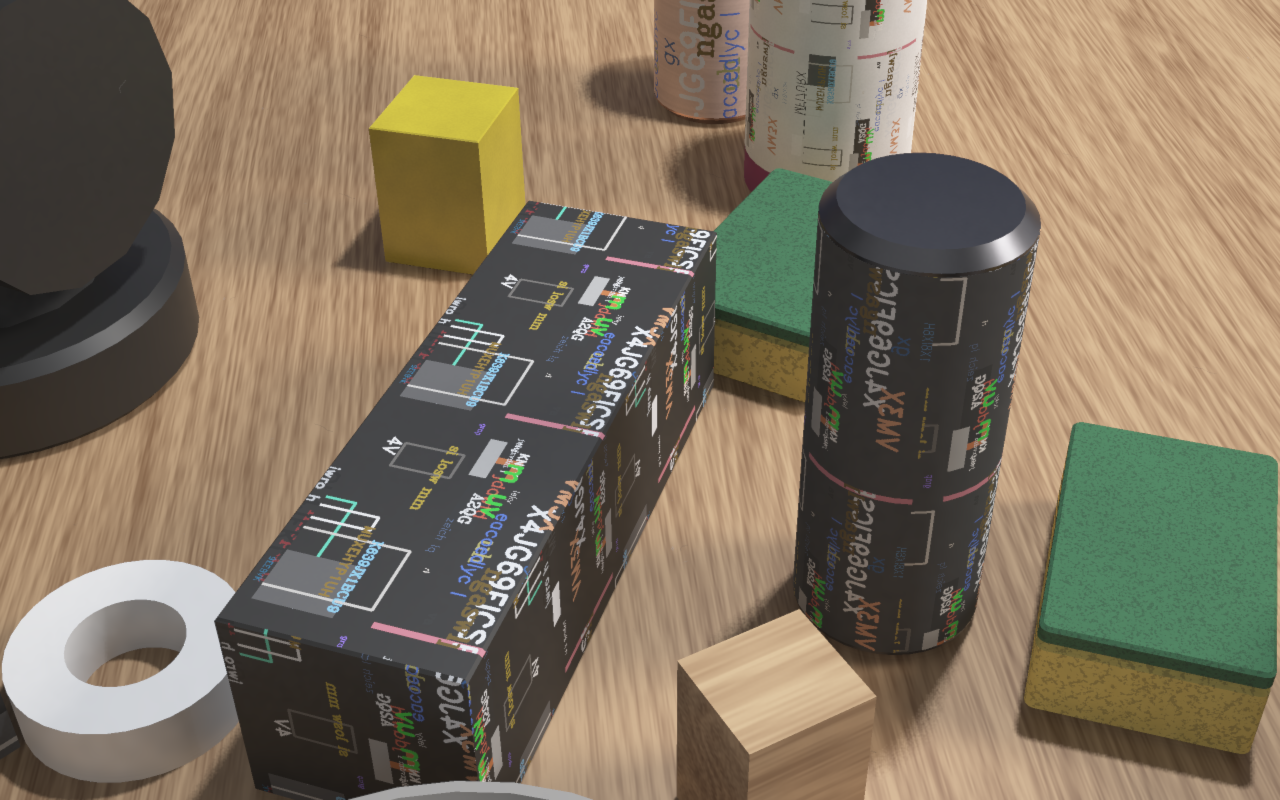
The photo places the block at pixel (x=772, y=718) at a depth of 363 mm.
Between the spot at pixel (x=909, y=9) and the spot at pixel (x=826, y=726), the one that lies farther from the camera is the spot at pixel (x=909, y=9).
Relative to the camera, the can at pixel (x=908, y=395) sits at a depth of 385 mm.
